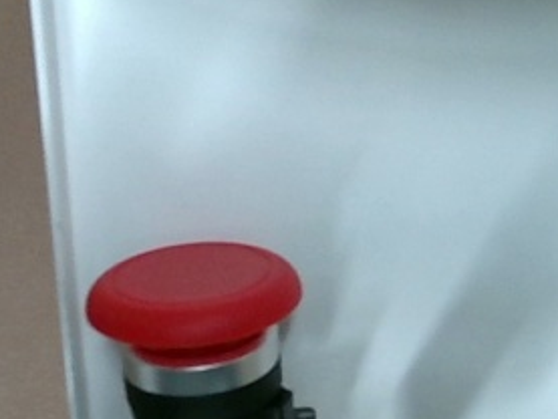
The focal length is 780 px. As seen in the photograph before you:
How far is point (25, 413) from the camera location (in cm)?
33.1

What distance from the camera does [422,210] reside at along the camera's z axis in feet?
0.606

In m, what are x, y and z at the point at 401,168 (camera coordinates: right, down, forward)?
(0.028, -0.009, 0.182)

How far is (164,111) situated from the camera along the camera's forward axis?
176mm

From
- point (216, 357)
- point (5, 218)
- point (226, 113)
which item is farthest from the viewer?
point (5, 218)

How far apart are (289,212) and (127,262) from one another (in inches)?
1.55

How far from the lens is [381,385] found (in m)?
0.197

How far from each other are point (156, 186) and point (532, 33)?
0.092 meters

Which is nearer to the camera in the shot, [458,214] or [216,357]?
[216,357]

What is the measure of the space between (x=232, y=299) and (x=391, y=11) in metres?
0.073

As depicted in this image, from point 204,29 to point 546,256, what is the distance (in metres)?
0.097

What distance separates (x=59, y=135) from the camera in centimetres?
17.3

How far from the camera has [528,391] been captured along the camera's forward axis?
19.9cm

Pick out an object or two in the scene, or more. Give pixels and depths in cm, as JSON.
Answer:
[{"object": "button", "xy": [198, 299], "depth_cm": 15.3}]

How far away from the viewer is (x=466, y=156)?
0.596 ft

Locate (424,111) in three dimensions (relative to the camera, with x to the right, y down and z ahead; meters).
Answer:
(0.033, -0.022, 0.179)

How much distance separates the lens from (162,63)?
173 mm

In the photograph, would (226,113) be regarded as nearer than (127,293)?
No
